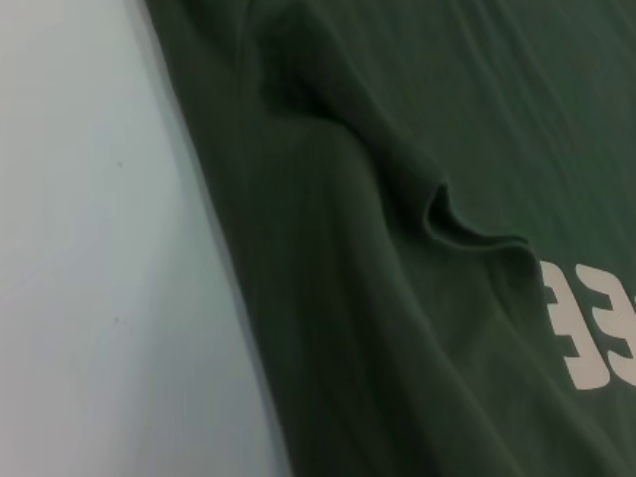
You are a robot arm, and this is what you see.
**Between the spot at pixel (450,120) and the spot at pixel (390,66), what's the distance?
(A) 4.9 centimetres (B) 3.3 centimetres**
B

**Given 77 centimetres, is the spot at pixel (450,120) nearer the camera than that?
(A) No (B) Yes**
B

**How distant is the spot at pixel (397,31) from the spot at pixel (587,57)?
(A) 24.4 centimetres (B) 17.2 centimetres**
B

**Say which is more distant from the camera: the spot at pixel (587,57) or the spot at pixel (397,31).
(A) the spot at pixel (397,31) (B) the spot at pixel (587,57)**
B

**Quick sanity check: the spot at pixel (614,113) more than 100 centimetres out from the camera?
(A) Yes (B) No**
B

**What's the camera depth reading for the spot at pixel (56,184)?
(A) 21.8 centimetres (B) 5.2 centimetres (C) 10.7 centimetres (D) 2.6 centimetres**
A

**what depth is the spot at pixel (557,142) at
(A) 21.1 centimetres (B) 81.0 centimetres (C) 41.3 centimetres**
C

